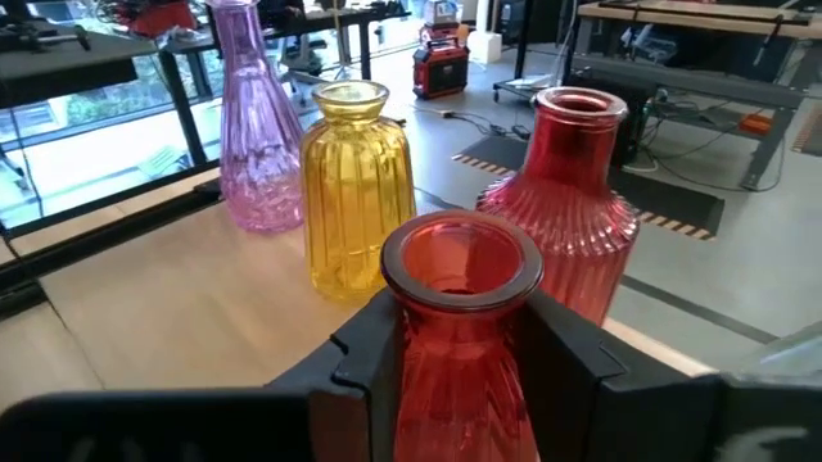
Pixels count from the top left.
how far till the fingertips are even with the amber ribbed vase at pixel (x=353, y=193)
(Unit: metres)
Estimated 0.094 metres.
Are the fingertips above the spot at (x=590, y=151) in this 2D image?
No.
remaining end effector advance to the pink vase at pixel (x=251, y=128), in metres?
0.170 metres along the approach axis.
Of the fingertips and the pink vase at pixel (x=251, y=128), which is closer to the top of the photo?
The pink vase at pixel (x=251, y=128) is nearer the top of the photo than the fingertips.
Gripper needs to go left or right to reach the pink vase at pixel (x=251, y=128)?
Confirmed: left.
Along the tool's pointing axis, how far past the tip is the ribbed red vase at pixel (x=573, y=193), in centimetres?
That'd be 3.5 centimetres.
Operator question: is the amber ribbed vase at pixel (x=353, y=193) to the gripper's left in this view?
Yes.
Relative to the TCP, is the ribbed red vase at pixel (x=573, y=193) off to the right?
Yes.
